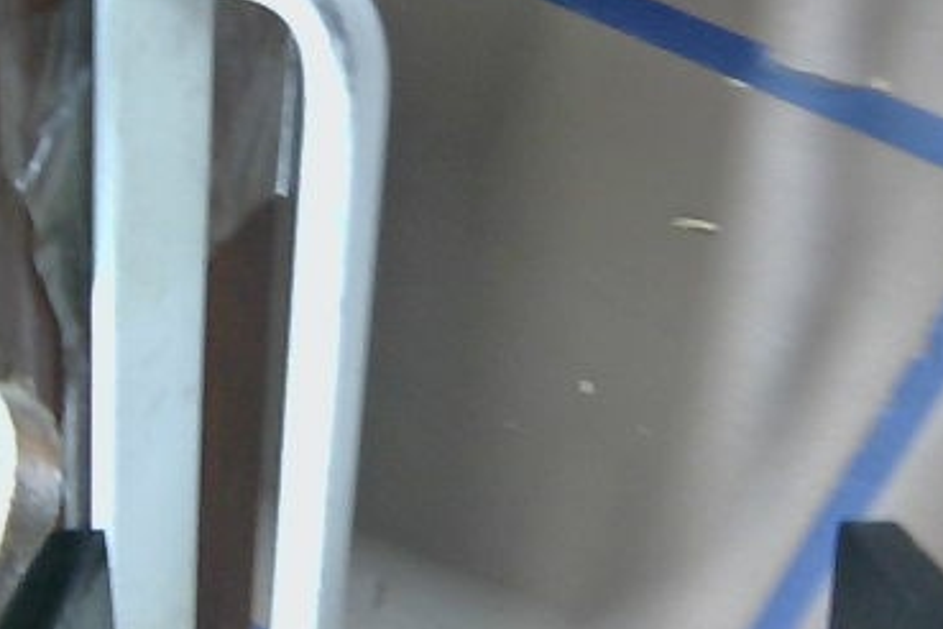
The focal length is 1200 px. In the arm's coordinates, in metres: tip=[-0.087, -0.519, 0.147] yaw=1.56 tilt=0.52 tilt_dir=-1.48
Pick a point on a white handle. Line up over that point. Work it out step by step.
White handle: pixel (338, 415)
Where the gripper would land: (752, 279)
Gap right in the image ≈ -0.020 m
Gap up in the image ≈ 0.015 m, ignoring height (the point only appears below the landing spot because of the viewpoint)
Image right, in the arm's axes = (cos(yaw), sin(yaw)) = (cos(1.56), sin(1.56)) = (0.011, 1.000)
Image up, in the arm's axes = (-sin(yaw), cos(yaw)) = (-1.000, 0.011)
Move = gap right · image right + gap up · image up = -0.020 · (0.011, 1.000) + 0.015 · (-1.000, 0.011) = (-0.015, -0.020) m
Goal = tip + move = (-0.087, -0.519) + (-0.015, -0.020) = (-0.102, -0.539) m
Length of the move = √((-0.015)² + (-0.020)²) = 0.025 m
Lined up before moving (within 0.02 m)? 0.025 ≥ 0.02, so no
